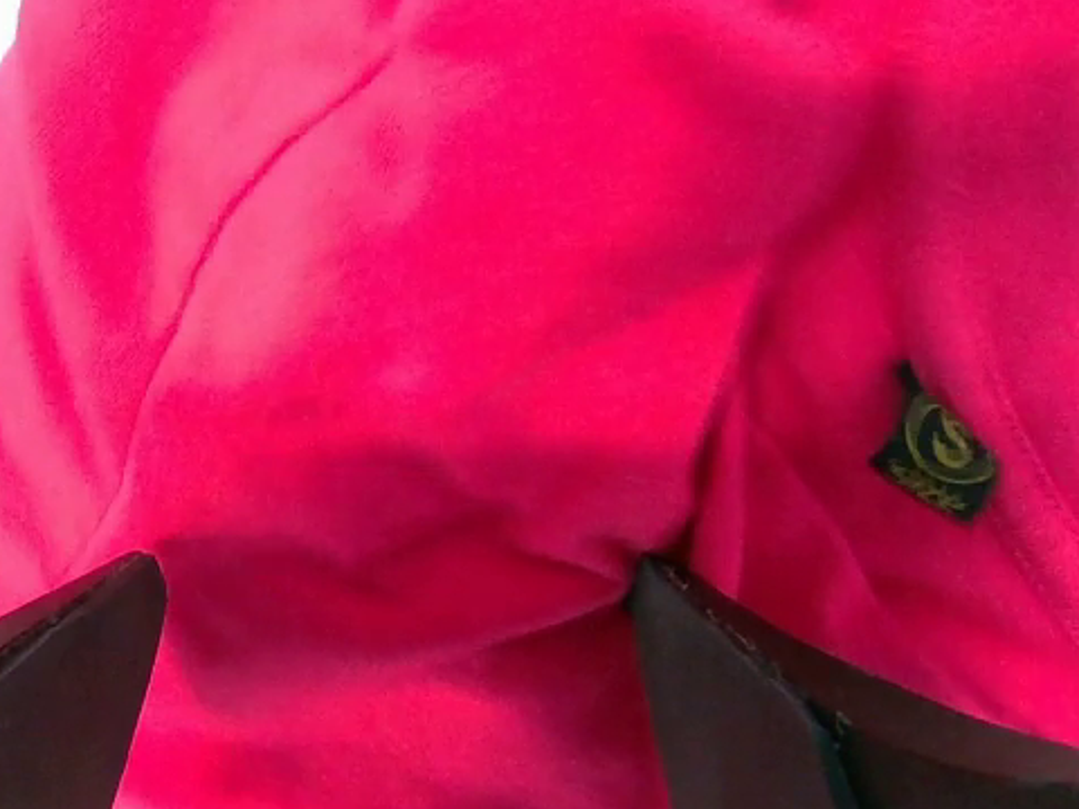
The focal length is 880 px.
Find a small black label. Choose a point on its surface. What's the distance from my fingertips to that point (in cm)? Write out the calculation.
Where the fingertips would meet: at (397, 579), depth ~ 14.9 cm
Small black label: at (938, 450), depth ~ 12.4 cm
Forward = object depth - fingertip depth = 12.4 - 14.9 = -2.5 cm
Right of the fingertips ~ 7.8 cm
Down from the fingertips ~ -2.1 cm
Total distance = sqrt(forward**2 + right**2 + down**2) = sqrt((-2.5)**2 + 7.8**2 + (-2.1)**2) = 8.5 cm
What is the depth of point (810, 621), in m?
0.13
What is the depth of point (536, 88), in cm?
12.1
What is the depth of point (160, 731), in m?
0.16
